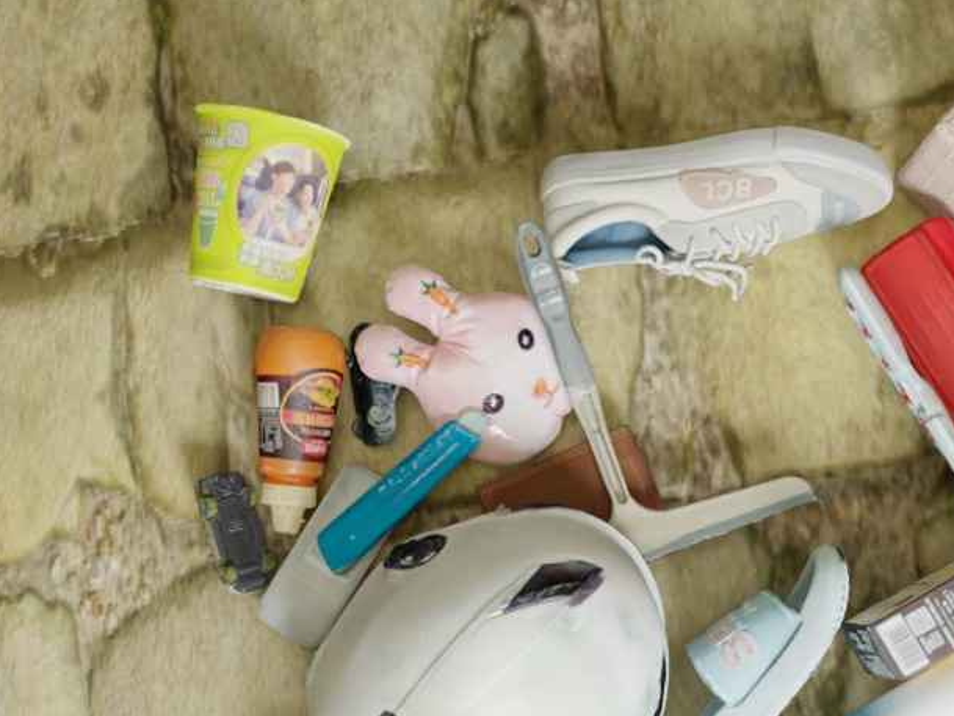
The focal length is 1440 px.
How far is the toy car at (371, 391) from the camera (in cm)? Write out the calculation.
Opposite edges: (367, 323), (381, 445)
Physical span across the view ≈ 9.0 cm
Span in the image = √((381 - 367)² + (445 - 323)²) = 123 px
Depth = focal length × physical span / span in the image = 1440 × 9.0 / 123 = 105.4 cm
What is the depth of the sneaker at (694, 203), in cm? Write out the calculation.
Opposite edges: (547, 239), (892, 190)
Physical span across the view ≈ 24.1 cm
Span in the image = √((892 - 547)² + (239 - 190)²) = 348 px
Depth = focal length × physical span / span in the image = 1440 × 24.1 / 348 = 99.7 cm
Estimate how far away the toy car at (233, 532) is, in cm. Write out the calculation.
Opposite edges: (218, 473), (253, 593)
Physical span across the view ≈ 9.1 cm
Span in the image = √((253 - 218)² + (593 - 473)²) = 125 px
Depth = focal length × physical span / span in the image = 1440 × 9.1 / 125 = 104.8 cm
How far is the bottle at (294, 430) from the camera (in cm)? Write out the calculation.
Opposite edges: (295, 326), (295, 533)
Physical span across the view ≈ 15.0 cm
Span in the image = 533 - 326 = 207 px
Depth = focal length × physical span / span in the image = 1440 × 15.0 / 207 = 104.3 cm
